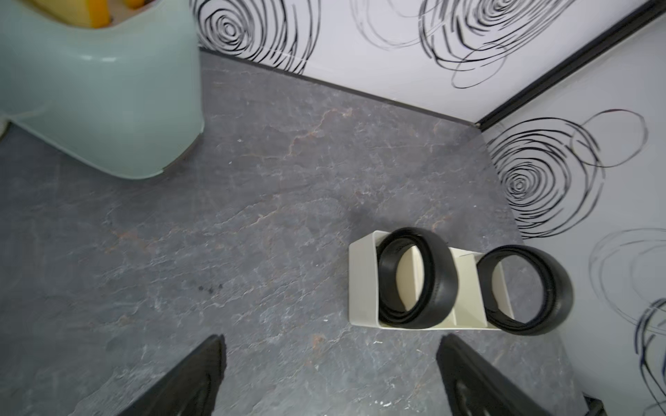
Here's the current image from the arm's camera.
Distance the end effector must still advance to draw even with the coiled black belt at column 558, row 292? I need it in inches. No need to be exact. Roughly 7in ahead of the tips.
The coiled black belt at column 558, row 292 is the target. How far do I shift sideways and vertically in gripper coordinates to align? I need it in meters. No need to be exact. Move the gripper 0.31m right and 0.14m down.
